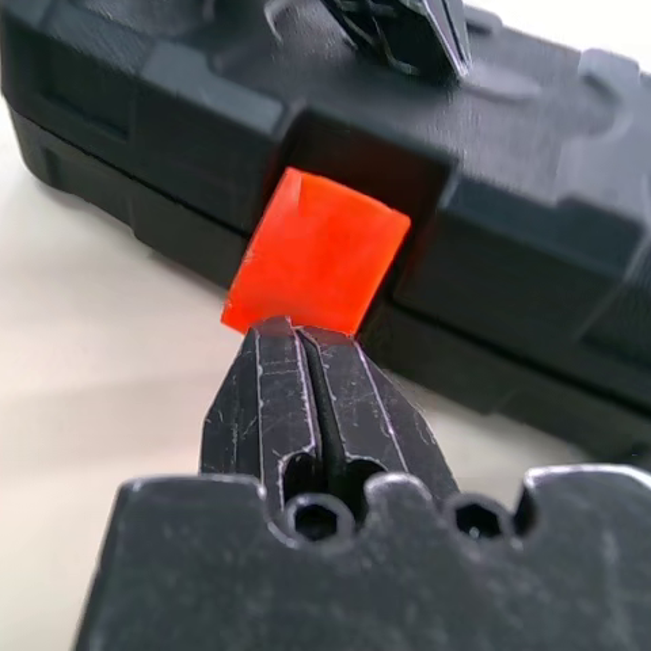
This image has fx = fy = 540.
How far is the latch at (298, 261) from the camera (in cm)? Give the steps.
True size ≈ 2.6 cm
Endpoints: (251, 238), (372, 297)
Size in the image = √((372 - 251)² + (297 - 238)²) = 135 px
Depth = focal length · true size / size in the image = 540 · 2.6 / 135 = 10.4 cm
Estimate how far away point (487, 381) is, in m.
0.13
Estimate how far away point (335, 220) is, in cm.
10.1
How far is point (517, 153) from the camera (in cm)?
11.7
